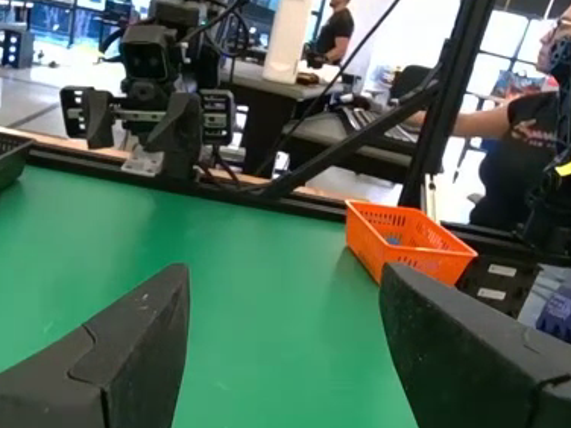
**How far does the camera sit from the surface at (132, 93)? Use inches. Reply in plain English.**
I'd say 19.6 in.

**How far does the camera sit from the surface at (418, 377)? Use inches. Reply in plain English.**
I'd say 3.6 in.

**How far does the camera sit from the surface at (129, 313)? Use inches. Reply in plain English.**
I'd say 3.1 in.

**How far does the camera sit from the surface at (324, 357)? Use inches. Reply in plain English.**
I'd say 16.7 in.

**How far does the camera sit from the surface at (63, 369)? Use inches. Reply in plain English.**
I'd say 2.4 in.

